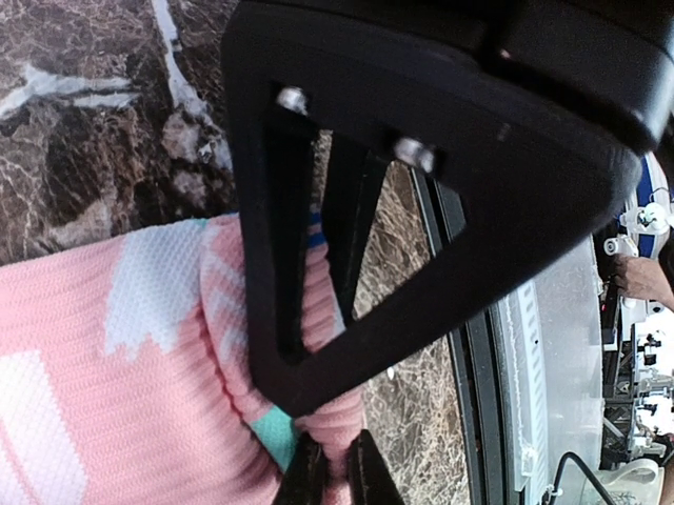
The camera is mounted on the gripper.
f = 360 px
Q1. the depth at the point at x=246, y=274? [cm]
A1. 7.2 cm

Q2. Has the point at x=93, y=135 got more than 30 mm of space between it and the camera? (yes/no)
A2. yes

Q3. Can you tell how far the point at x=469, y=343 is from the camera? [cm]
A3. 16.8 cm

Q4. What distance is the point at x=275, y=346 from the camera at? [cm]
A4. 7.4 cm

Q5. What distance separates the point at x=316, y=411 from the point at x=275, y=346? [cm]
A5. 2.1 cm

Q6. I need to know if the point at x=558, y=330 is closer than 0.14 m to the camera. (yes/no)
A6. no

